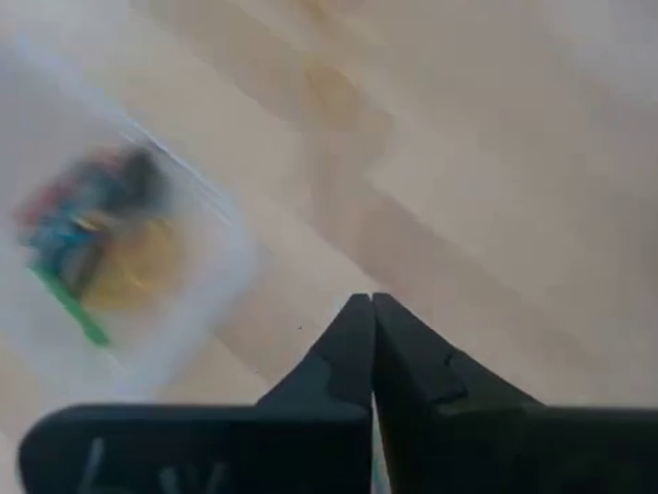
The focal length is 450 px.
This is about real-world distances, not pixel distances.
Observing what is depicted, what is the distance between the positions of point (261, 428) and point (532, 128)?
0.301 meters

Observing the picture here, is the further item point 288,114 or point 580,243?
point 288,114

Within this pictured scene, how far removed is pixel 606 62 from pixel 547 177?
0.291 ft

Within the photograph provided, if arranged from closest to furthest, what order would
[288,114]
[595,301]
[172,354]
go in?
[595,301], [172,354], [288,114]

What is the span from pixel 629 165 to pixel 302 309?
220 mm

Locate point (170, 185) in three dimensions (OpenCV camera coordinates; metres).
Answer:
(-0.110, -0.042, 0.308)

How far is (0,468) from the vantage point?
28.3 cm

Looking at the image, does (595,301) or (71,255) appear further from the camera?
(71,255)

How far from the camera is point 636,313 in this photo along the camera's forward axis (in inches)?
10.13

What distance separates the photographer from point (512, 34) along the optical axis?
0.303 metres

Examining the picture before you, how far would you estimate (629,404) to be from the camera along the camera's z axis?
248 millimetres

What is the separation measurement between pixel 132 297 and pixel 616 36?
14.20 inches

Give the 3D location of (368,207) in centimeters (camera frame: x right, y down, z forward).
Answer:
(2.5, -2.5, 29.0)

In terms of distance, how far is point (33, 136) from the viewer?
13.16 inches

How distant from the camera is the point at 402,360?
0.073 m

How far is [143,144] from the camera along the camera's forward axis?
0.319 m

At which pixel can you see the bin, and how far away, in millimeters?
[91, 235], 286 millimeters

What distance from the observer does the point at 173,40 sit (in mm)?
337
